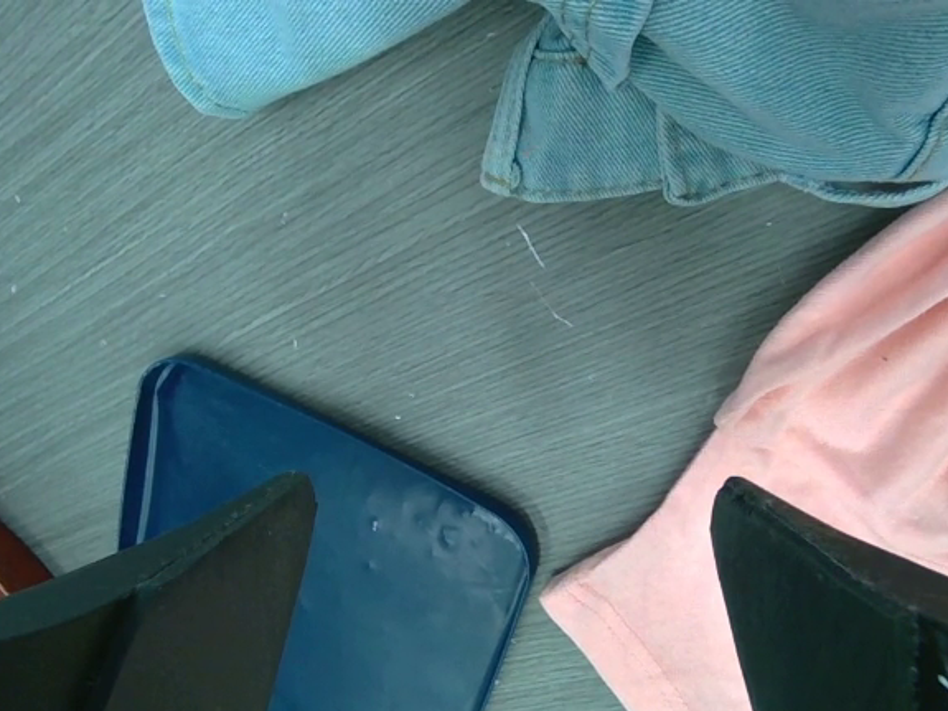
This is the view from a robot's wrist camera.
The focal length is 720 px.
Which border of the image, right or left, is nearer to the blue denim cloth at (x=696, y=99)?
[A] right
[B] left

[A]

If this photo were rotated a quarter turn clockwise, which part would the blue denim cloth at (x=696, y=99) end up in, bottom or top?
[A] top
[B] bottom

[B]

